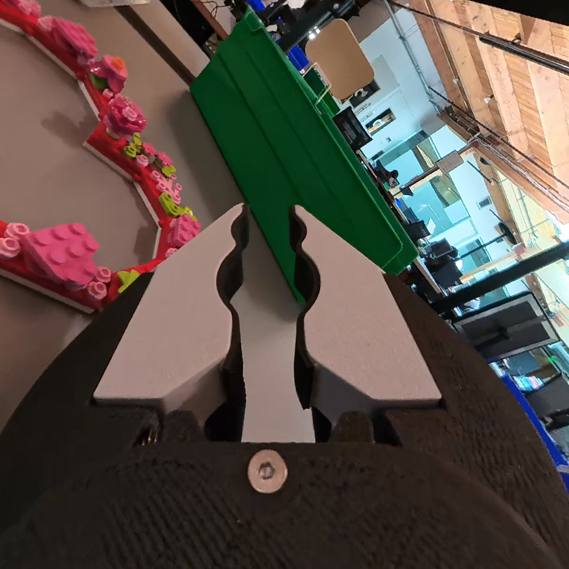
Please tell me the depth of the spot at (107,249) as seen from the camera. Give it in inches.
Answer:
Depth: 6 inches.
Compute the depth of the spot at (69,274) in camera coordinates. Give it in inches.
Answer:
4 inches from the camera.
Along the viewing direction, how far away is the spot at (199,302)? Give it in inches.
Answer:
About 3 inches from the camera.
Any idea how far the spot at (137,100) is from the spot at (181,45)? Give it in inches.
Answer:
My estimate is 9 inches.
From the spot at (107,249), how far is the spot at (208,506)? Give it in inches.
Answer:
Just about 5 inches.
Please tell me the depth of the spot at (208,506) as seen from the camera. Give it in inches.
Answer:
I'd say 2 inches.
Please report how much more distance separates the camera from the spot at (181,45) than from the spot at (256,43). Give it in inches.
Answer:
By about 4 inches.
